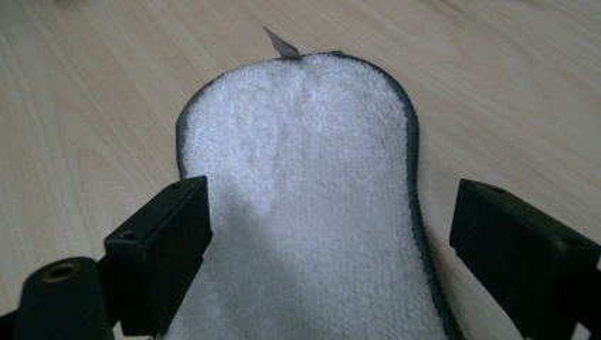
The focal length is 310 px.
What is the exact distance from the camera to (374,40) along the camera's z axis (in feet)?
0.508

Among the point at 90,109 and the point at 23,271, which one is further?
the point at 90,109

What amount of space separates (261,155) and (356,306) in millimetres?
63

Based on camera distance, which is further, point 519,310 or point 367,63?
point 367,63

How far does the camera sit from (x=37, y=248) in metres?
0.129

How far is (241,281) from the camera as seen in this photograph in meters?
0.097

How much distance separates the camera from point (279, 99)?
13.9cm

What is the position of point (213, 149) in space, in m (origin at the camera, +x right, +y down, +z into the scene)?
(-0.036, -0.009, 0.129)

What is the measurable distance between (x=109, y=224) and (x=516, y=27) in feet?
0.684

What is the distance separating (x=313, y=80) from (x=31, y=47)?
17.5 centimetres

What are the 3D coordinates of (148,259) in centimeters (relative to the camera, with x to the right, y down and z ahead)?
(-3.0, 1.8, 6.1)

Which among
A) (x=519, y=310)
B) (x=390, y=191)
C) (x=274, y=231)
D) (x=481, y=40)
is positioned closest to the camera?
(x=519, y=310)

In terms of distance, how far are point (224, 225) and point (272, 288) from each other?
2.6 centimetres

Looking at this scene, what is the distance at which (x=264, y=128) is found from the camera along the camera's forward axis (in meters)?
0.134

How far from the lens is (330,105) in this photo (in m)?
0.135

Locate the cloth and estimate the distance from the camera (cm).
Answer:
(329, 234), 11.0 cm

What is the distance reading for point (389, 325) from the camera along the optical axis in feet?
0.332

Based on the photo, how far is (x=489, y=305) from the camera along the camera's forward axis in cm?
10.3
